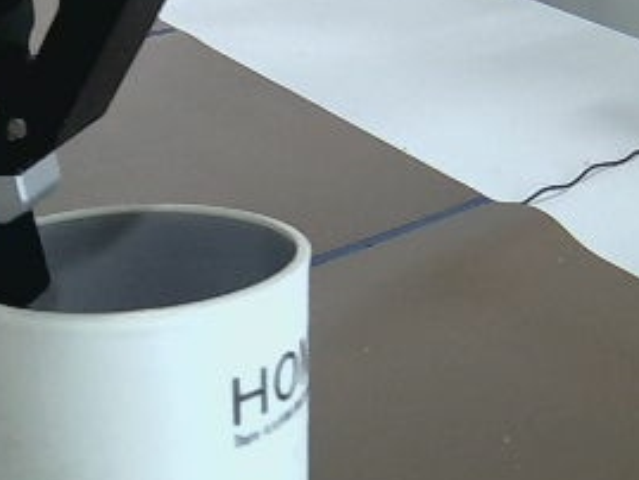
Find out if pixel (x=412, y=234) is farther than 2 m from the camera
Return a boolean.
false
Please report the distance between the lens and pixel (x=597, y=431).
Depth: 62 cm.
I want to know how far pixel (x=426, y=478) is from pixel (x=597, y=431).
It's about 11 cm.
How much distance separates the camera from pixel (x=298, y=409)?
The depth is 25 cm.
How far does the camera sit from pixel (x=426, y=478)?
Approximately 56 cm.
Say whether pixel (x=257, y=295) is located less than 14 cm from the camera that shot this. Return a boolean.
false
